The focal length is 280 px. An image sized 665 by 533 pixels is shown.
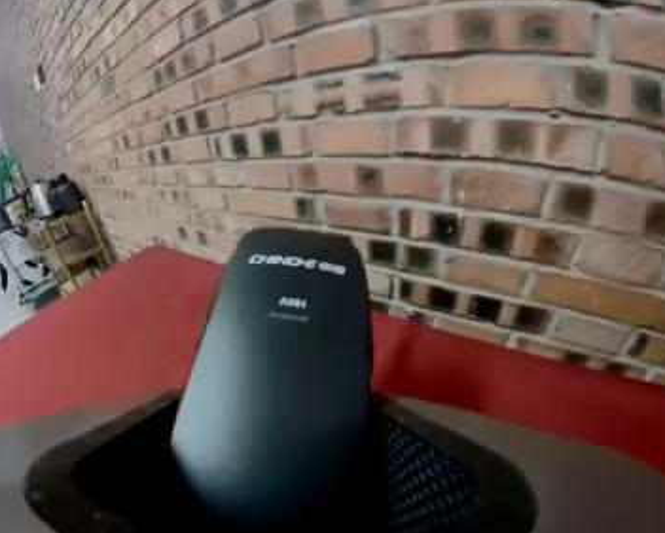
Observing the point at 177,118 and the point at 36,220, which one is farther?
the point at 36,220

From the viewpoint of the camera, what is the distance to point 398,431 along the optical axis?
0.09m

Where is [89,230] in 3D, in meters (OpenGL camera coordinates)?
(-1.292, 0.195, -1.187)

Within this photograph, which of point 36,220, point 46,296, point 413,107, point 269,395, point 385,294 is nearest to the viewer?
point 269,395

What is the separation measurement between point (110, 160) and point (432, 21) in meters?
0.99

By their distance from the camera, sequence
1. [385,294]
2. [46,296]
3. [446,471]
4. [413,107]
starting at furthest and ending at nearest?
[46,296] > [385,294] > [413,107] > [446,471]

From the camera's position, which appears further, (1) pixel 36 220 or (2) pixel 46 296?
(2) pixel 46 296

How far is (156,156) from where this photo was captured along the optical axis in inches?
23.40

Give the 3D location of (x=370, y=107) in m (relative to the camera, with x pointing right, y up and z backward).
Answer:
(0.051, 0.187, -0.319)

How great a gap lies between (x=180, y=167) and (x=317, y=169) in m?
0.37

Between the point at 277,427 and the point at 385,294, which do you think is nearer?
the point at 277,427

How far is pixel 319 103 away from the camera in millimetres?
346

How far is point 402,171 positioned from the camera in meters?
0.34

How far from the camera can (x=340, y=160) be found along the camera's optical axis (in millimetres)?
375

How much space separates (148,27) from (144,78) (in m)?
0.12

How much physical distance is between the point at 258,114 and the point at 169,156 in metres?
0.32

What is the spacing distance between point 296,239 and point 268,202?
39.7 centimetres

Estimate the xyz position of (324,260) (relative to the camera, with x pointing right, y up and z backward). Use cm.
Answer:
(-0.3, 0.2, -11.0)

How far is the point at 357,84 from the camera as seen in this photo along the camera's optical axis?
311mm

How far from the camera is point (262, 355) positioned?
3.70 inches

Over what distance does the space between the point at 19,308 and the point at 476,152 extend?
10.291 ft

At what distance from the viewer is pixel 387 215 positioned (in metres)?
0.38

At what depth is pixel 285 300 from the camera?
0.333 feet
